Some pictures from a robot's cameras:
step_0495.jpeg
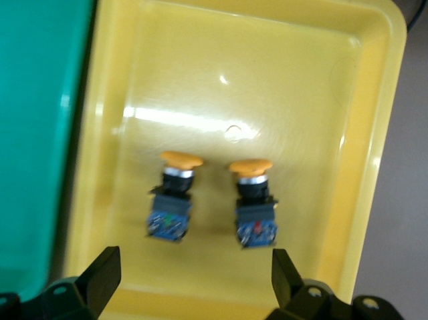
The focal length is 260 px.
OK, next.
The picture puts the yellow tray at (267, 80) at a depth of 25.1cm.
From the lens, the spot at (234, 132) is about 25.4cm away.
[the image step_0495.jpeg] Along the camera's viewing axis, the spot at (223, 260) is 26.5cm out.
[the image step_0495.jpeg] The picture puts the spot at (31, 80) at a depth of 24.4cm.
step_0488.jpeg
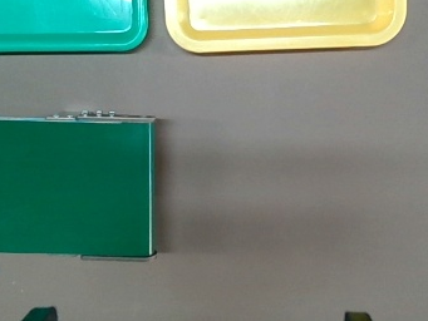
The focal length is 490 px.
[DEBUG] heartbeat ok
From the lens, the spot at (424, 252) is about 59.5cm away.
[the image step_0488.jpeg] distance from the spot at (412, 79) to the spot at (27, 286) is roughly 53.9cm
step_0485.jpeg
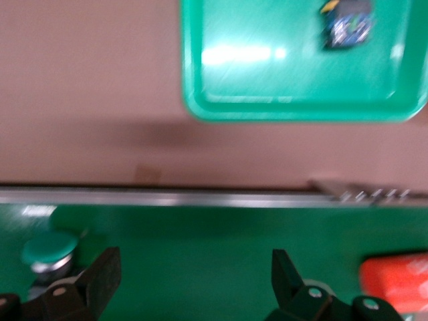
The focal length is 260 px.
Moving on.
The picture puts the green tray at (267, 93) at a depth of 28.0cm.
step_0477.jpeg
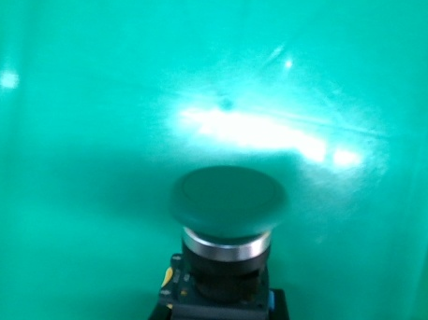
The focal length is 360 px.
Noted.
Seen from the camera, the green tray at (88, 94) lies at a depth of 17.8cm.
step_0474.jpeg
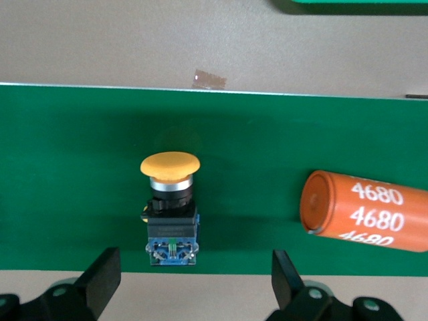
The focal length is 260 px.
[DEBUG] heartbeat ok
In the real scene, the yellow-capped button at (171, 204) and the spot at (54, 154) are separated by 9.4cm, point to point.
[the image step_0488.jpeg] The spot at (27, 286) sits 63.1cm from the camera.
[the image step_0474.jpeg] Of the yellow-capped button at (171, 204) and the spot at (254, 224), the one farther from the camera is the spot at (254, 224).
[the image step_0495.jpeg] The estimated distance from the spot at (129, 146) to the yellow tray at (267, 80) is 14.9cm.
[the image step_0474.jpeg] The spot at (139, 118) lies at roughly 17.8cm from the camera.
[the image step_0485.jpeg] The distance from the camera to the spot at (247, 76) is 27.5cm.
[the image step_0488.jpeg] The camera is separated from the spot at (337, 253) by 60.1cm.
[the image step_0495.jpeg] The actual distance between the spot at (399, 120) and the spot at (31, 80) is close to 36.2cm.
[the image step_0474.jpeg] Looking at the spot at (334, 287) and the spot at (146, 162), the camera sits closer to the spot at (146, 162).
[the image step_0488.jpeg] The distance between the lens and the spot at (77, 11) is 56.0cm.
